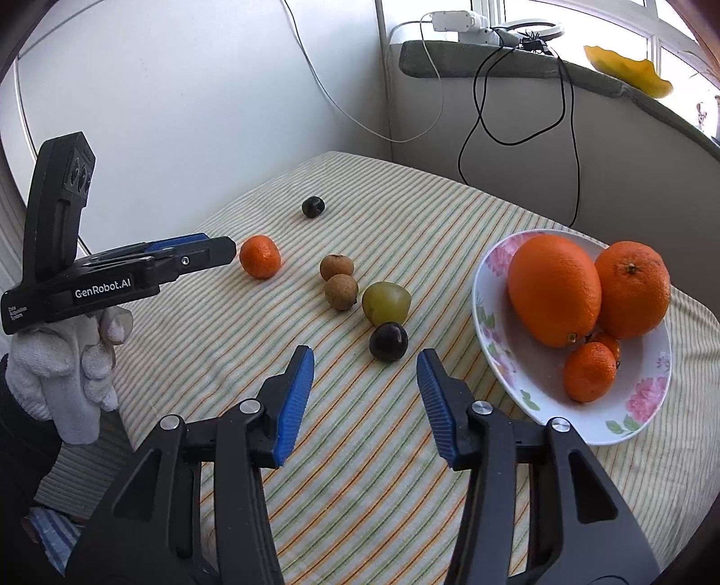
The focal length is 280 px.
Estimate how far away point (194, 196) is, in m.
0.32
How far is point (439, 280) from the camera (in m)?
0.21
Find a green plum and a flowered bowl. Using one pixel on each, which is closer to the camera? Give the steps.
Green plum: at (386, 301), depth ≈ 17.9 cm
Flowered bowl: at (528, 368), depth ≈ 14.1 cm
Comparison: 14.1 < 17.9
Closer: flowered bowl
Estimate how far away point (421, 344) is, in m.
0.18
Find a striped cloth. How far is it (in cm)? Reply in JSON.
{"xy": [366, 502], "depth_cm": 11.3}
